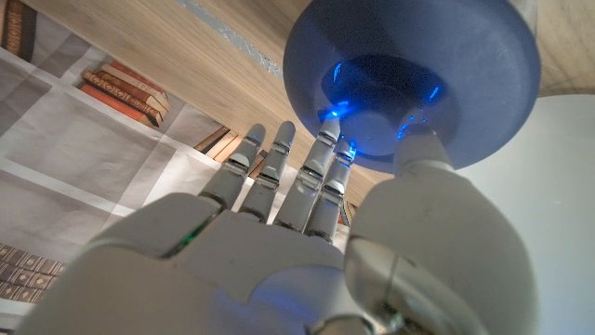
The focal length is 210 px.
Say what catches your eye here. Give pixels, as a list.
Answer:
- lid [415, 69]

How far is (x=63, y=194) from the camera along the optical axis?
1.183ft

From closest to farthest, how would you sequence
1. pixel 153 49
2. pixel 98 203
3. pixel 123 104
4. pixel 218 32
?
1. pixel 218 32
2. pixel 153 49
3. pixel 98 203
4. pixel 123 104

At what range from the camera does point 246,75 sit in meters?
0.32

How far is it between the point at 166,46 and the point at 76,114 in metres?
0.23

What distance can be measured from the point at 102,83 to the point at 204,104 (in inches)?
7.72

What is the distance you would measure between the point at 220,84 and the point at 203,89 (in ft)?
0.19

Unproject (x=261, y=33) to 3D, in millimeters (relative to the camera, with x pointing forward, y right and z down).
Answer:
(246, -46, -154)

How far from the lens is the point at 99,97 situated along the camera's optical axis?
407mm

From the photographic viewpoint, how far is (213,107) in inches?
17.06

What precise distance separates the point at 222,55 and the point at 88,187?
13.12 inches

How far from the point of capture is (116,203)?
386mm

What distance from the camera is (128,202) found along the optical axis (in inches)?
15.54

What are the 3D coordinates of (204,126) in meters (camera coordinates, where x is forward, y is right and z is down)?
(0.480, -0.221, -0.104)

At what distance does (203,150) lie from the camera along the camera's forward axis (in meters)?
0.47

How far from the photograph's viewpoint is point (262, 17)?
0.23m

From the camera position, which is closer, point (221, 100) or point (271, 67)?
point (271, 67)

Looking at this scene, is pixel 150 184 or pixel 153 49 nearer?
pixel 153 49
